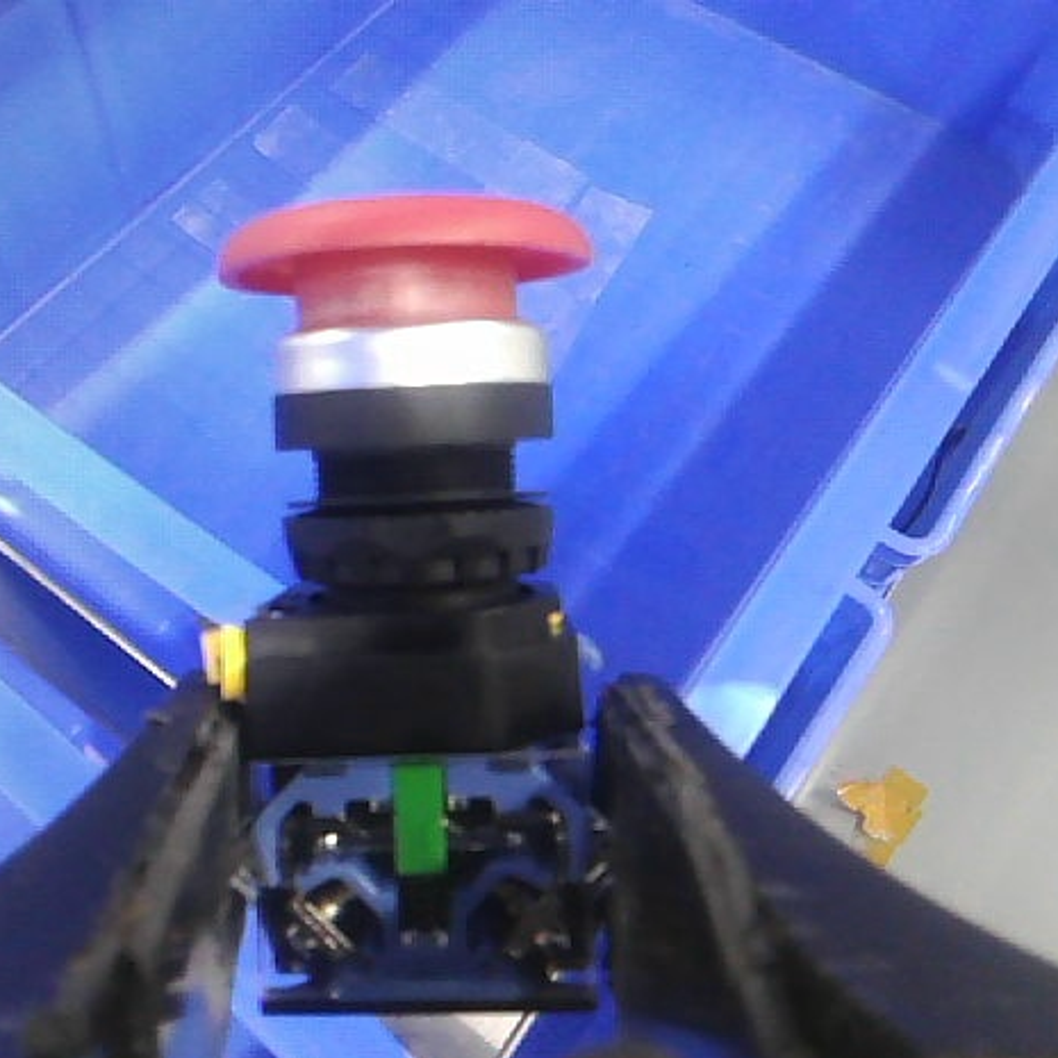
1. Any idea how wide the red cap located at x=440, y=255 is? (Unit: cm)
1.2 cm
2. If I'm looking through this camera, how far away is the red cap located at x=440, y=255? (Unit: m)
0.107 m
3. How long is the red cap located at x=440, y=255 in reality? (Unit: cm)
3.7 cm
